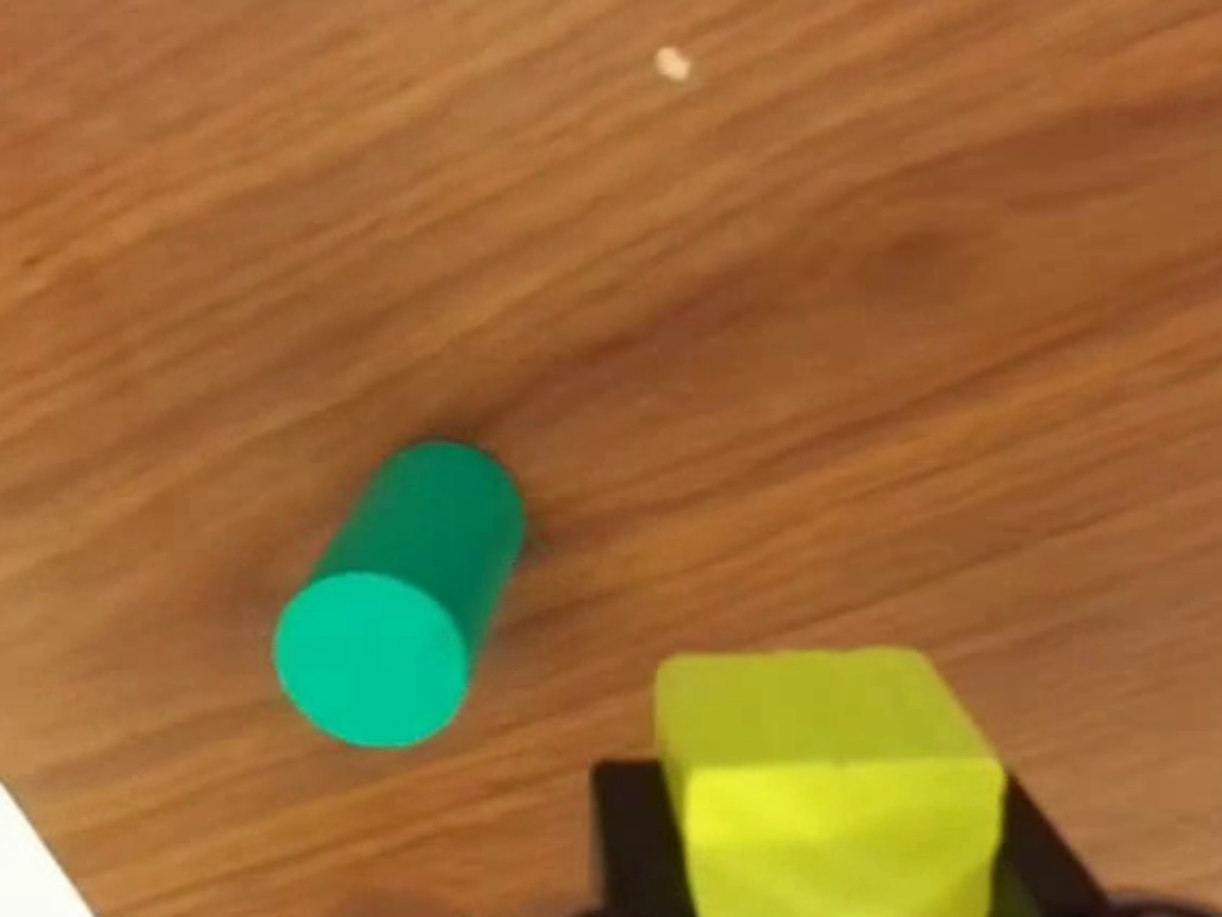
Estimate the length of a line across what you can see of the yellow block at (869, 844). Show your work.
Physical size ~ 3.0 cm
Opposite edges: (681, 849), (1001, 841)
Size in the image = sqrt((1001 - 681)**2 + (849 - 841)**2) = 320 px
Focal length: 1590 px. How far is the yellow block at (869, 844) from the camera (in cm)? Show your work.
Depth = focal length * physical size / size in the image = 1590 * 3.0 / 320 = 14.9 cm
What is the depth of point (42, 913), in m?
1.312
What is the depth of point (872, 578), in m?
0.282
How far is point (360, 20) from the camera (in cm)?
25.2
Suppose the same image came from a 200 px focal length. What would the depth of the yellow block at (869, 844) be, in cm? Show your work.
Depth = focal length * physical size / size in the image = 200 * 3.0 / 320 = 1.9 cm
